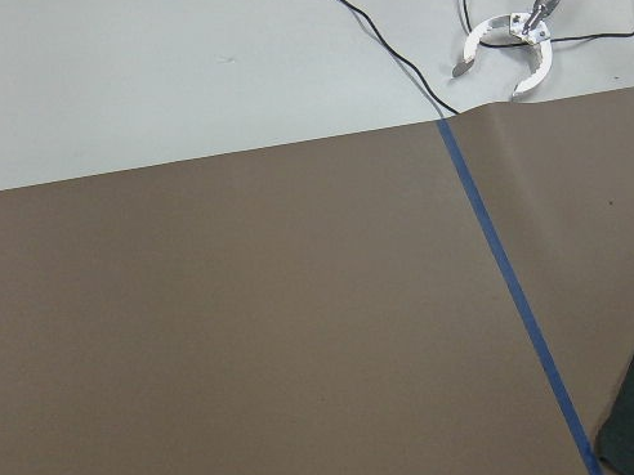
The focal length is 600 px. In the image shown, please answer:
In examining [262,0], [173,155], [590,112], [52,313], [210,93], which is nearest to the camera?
[52,313]

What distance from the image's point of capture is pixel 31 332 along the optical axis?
417 mm

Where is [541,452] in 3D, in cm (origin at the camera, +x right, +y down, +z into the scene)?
(15.8, 15.1, 40.7)

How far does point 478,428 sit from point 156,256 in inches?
10.41

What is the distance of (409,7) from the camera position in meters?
0.75

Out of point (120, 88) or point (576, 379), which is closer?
point (576, 379)

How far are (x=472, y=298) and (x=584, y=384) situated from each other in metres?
0.10

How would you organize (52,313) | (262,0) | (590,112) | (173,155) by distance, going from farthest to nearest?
(262,0) > (173,155) > (590,112) > (52,313)

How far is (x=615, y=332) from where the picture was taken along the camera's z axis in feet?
1.50

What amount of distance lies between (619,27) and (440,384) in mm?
601

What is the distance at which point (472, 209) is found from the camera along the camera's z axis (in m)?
0.50

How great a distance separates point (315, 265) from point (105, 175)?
0.586ft

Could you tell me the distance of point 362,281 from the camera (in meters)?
0.46

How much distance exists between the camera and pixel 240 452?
39.2 centimetres

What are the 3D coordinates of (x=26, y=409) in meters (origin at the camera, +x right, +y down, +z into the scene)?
(-0.188, 0.112, 0.393)

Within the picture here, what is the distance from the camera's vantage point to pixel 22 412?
0.39 metres

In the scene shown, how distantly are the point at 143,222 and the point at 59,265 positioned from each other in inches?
2.61

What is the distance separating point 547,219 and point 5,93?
54.3 centimetres

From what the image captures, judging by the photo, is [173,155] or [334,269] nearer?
[334,269]

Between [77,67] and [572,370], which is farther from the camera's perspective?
[77,67]

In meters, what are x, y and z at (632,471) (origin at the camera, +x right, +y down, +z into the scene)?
(0.221, 0.165, 0.403)

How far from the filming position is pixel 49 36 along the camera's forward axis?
672mm

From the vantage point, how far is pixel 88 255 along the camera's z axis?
0.45m
